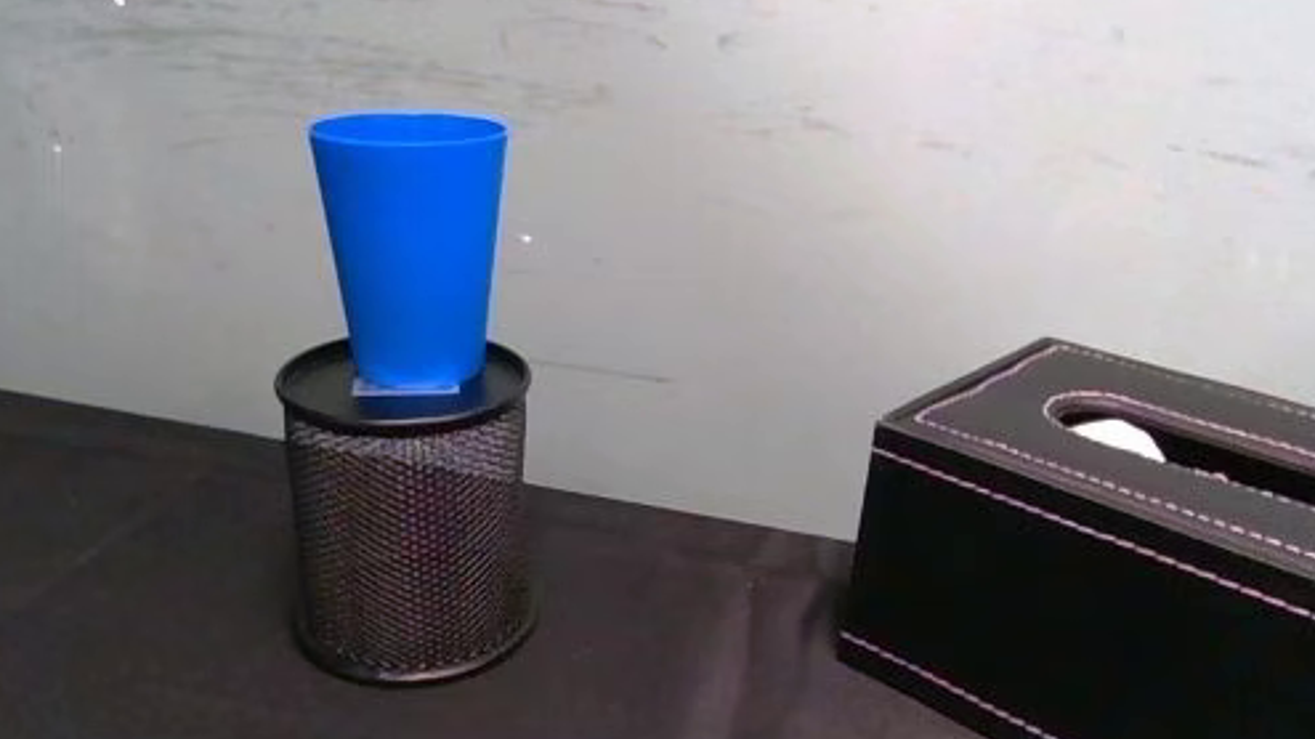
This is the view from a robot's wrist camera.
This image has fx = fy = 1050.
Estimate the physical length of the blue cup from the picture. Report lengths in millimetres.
approximately 93 mm
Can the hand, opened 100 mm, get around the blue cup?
yes
